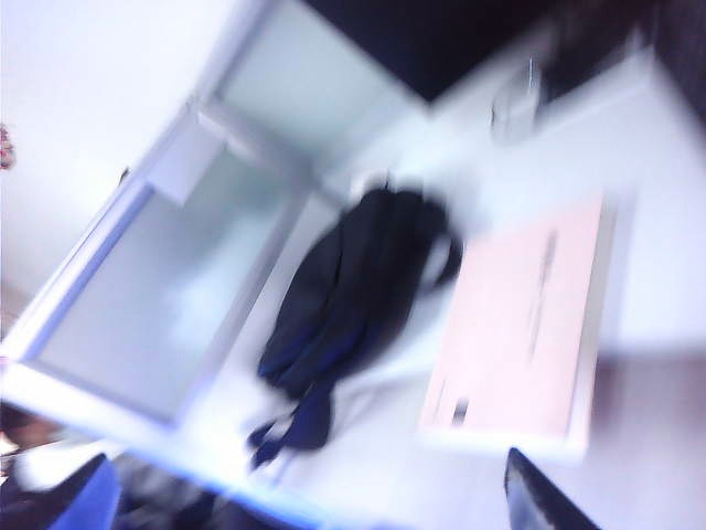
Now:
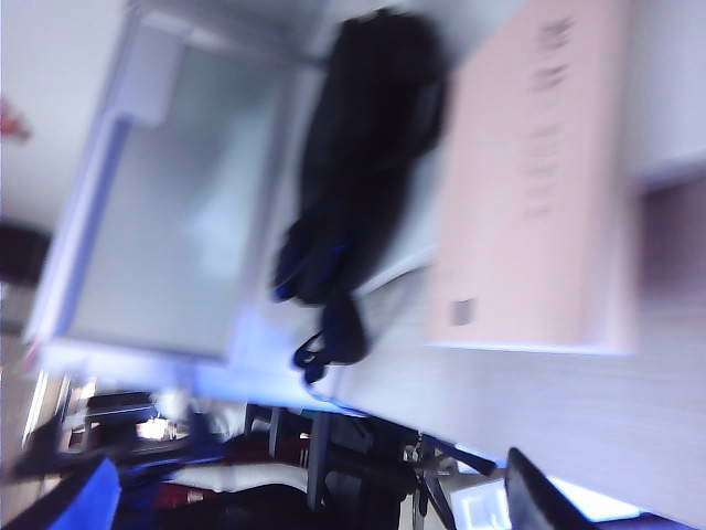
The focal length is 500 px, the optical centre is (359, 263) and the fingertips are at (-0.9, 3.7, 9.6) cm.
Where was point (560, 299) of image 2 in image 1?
[543, 409]
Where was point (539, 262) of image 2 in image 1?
[526, 385]
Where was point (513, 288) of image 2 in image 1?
[503, 398]
